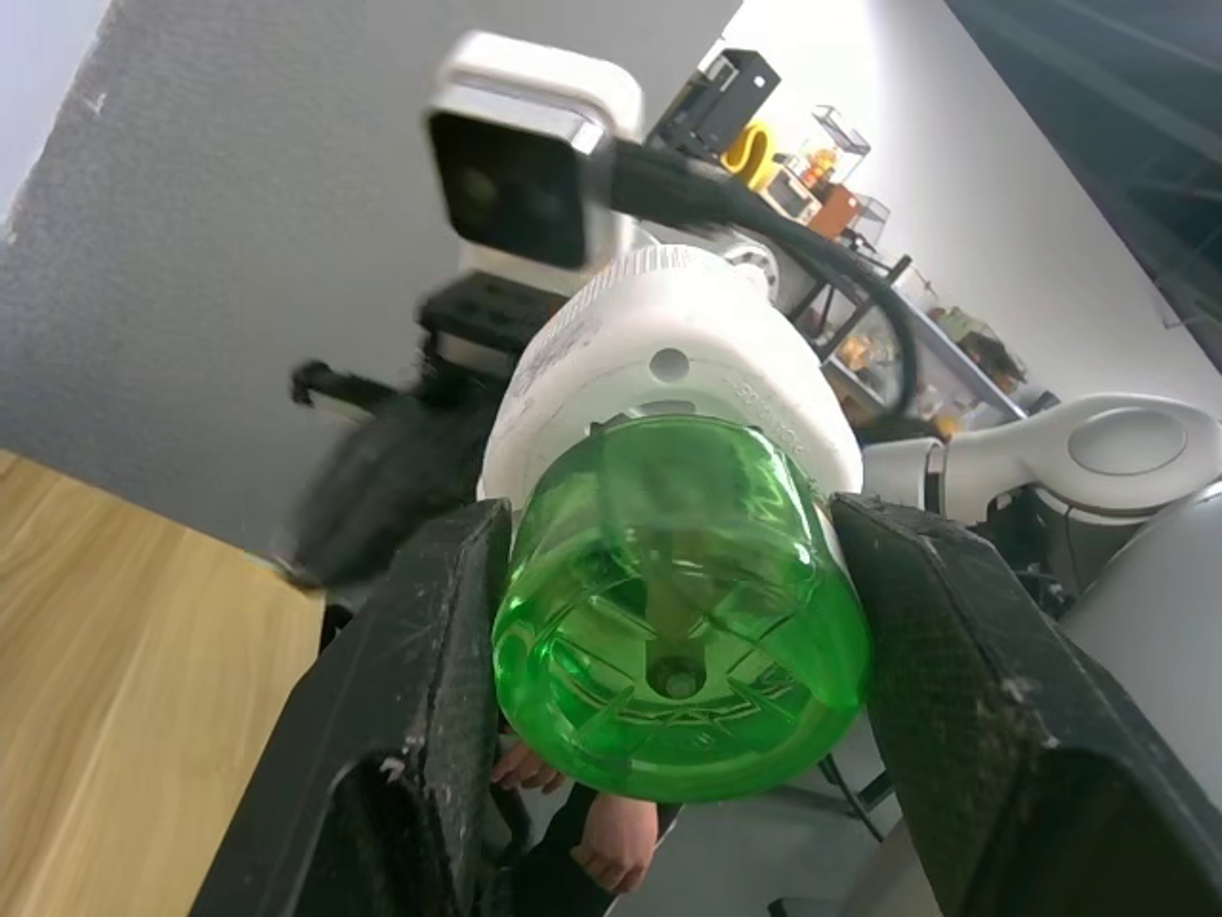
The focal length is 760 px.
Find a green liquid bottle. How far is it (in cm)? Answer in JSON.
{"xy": [669, 612], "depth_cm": 8.2}
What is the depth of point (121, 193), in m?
0.601
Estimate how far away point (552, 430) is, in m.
0.109
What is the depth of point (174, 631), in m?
0.442
